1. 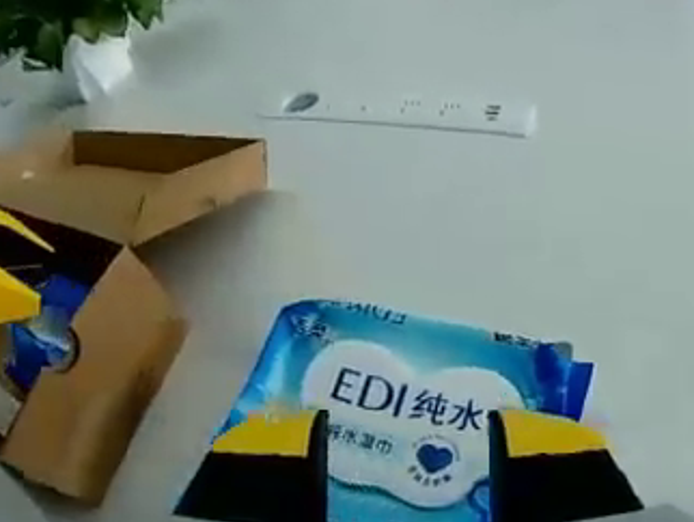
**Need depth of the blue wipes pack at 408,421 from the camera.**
about 0.205 m

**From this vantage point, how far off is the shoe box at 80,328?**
about 0.225 m

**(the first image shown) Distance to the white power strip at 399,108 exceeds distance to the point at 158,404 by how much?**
about 0.162 m

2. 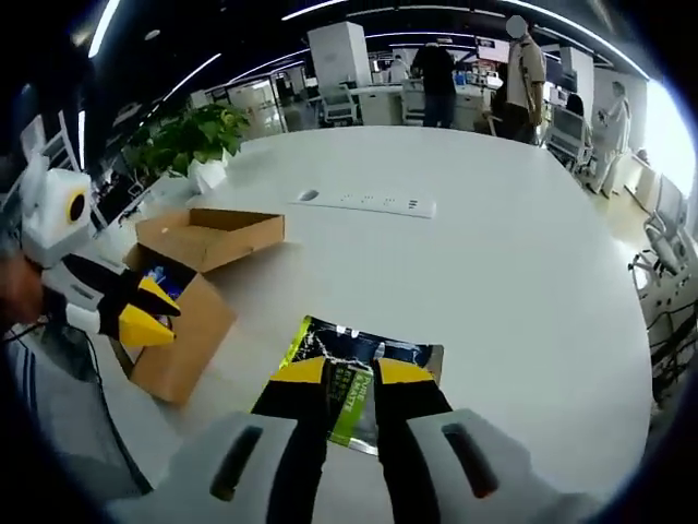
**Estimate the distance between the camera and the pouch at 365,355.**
about 0.214 m

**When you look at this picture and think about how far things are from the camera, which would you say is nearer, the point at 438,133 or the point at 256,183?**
the point at 256,183

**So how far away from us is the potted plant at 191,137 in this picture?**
about 0.486 m

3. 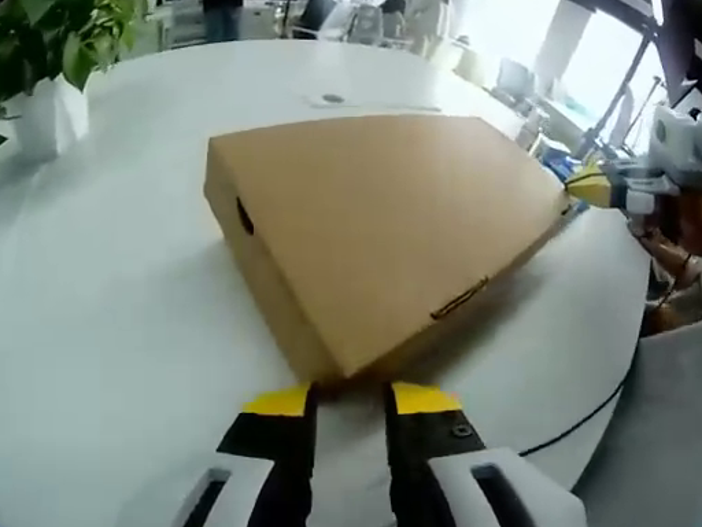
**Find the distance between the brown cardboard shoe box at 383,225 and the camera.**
about 0.130 m

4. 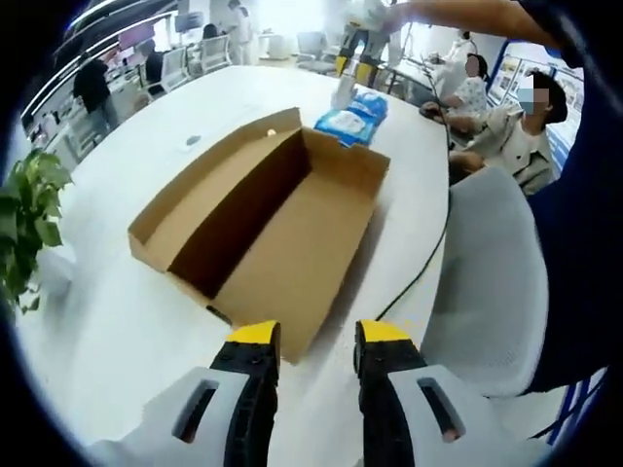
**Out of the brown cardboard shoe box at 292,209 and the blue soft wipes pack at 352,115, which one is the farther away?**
the blue soft wipes pack

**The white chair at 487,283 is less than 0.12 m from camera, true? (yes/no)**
no

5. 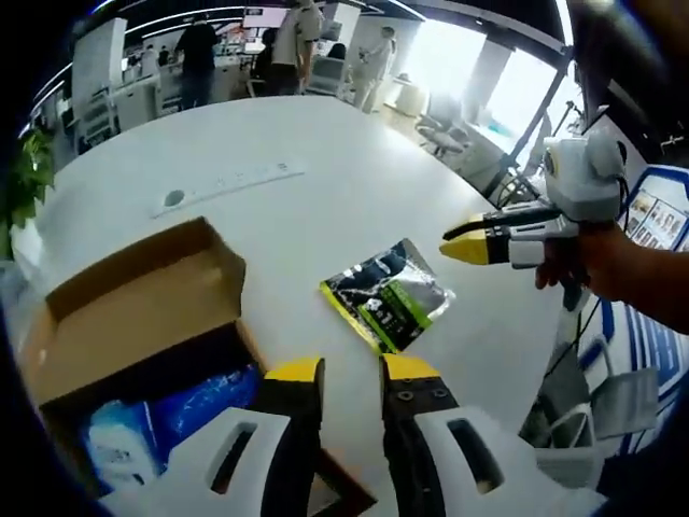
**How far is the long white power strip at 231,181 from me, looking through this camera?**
about 0.340 m

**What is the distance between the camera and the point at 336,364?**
about 0.211 m

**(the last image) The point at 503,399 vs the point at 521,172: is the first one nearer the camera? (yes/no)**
yes

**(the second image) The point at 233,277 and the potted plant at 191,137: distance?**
about 0.504 m

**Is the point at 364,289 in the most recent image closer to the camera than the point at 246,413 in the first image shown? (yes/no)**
no

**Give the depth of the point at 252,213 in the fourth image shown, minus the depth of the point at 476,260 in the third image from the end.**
0.146 m

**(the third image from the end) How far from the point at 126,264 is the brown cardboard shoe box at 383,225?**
about 0.204 m

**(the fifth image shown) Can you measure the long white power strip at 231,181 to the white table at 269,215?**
about 0.118 m

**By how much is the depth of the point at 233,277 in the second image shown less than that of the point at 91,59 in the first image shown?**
0.299 m

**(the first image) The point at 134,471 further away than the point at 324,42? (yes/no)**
no

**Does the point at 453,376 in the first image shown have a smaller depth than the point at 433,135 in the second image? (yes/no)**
yes

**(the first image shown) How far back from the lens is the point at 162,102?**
about 0.585 m

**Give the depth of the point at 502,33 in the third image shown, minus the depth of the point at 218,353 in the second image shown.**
2.769 m

